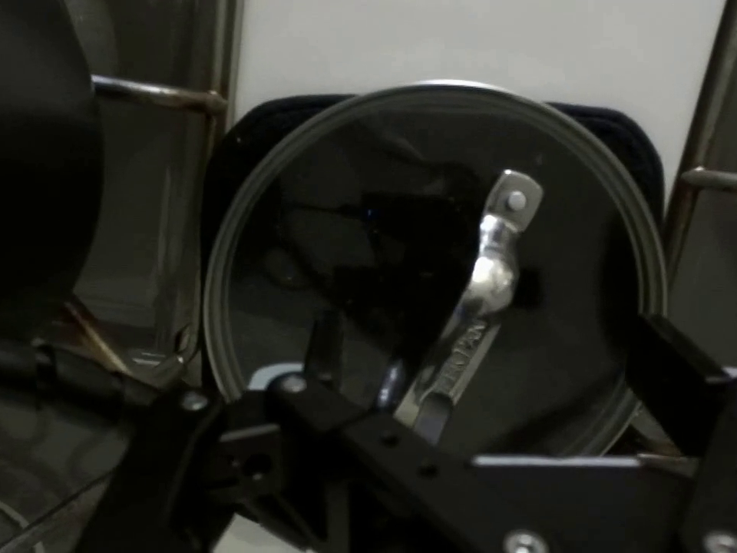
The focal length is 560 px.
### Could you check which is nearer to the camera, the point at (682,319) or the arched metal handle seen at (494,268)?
The arched metal handle seen at (494,268) is closest.

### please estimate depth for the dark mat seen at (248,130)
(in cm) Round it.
Roughly 21 centimeters from the viewpoint.

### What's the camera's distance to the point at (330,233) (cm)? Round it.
It's about 21 centimeters away.

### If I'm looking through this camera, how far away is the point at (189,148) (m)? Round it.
Roughly 0.22 meters.

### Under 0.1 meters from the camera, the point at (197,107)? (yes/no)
no

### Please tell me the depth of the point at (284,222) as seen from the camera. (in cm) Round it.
About 21 centimeters from the camera.

